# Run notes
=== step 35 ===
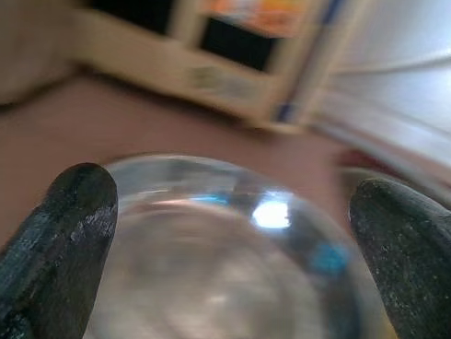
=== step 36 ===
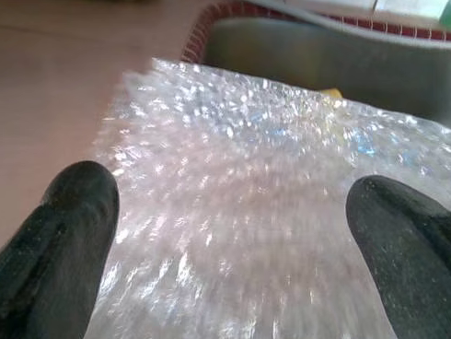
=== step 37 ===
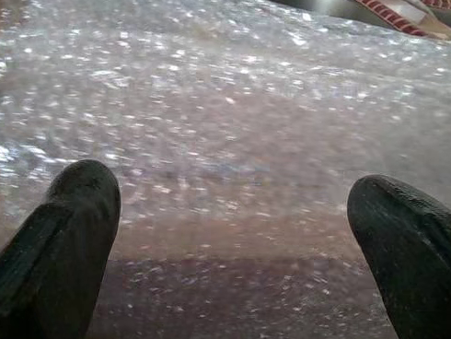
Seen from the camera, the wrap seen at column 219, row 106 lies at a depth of 170 millimeters.
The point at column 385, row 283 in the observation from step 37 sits 85 millimeters from the camera.
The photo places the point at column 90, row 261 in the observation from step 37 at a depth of 77 millimeters.
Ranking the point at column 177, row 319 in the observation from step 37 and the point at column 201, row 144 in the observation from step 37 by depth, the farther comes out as the point at column 177, row 319 in the observation from step 37.
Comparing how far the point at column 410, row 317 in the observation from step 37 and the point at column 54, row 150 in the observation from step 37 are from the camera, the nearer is the point at column 410, row 317 in the observation from step 37.
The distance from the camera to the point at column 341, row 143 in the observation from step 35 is 443 millimeters.
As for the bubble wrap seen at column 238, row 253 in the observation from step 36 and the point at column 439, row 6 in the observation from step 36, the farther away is the point at column 439, row 6 in the observation from step 36.
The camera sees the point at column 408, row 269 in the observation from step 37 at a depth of 76 millimeters.
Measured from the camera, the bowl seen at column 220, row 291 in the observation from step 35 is 202 millimeters away.
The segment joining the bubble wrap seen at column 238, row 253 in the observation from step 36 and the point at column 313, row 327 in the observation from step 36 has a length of 33 millimeters.
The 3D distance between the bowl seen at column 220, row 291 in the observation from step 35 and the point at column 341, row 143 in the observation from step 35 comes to 295 millimeters.
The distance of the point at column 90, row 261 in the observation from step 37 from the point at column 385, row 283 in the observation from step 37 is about 66 millimeters.
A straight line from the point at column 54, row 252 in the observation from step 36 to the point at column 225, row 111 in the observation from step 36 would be 122 millimeters long.
